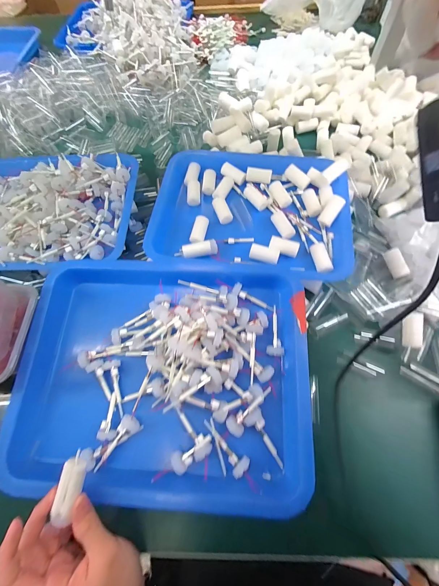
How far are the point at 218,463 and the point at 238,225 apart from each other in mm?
305

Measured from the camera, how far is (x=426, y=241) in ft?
1.193

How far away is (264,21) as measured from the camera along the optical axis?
693 millimetres

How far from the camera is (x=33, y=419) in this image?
0.967ft

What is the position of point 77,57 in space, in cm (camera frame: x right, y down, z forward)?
(-32.0, -52.9, 58.2)

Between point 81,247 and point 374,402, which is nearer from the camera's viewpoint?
point 374,402

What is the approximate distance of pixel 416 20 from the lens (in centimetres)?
20.3

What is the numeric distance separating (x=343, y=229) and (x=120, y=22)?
70.9 cm

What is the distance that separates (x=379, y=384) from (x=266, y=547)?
21.6 centimetres

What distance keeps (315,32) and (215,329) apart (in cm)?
74.5

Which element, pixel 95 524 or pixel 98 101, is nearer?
pixel 95 524

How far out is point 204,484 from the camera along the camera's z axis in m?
0.271

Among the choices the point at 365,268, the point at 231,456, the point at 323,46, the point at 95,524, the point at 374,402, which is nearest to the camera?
the point at 95,524

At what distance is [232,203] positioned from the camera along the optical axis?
0.402 meters

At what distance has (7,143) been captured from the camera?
493 millimetres

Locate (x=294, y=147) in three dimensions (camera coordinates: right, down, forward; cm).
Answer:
(12.3, -23.8, 42.4)

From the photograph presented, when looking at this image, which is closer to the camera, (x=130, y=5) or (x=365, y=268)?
(x=365, y=268)

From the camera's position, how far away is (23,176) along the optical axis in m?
0.389

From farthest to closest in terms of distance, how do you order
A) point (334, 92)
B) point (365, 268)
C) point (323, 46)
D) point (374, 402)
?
point (323, 46)
point (334, 92)
point (365, 268)
point (374, 402)

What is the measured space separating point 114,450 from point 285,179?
44.6cm

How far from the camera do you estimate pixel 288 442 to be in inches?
11.06

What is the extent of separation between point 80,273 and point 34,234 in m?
0.082

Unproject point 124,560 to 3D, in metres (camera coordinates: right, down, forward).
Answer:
(-0.086, 0.242, 0.234)
